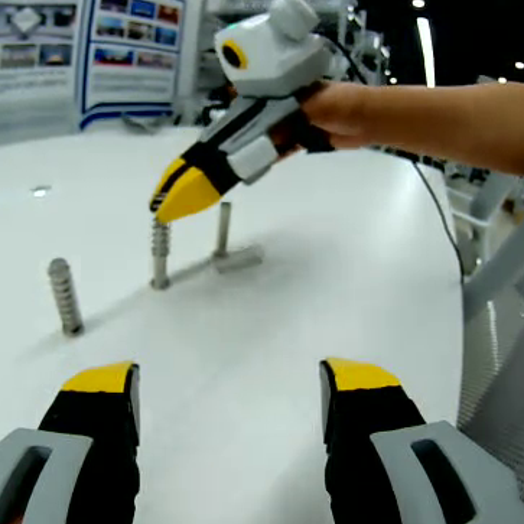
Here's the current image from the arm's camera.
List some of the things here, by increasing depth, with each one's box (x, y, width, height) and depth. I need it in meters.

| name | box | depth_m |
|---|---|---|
| metal cylinder | [48, 258, 34, 77] | 0.168 |
| metal cylinder | [152, 219, 18, 71] | 0.236 |
| metal cylinder | [214, 202, 18, 56] | 0.312 |

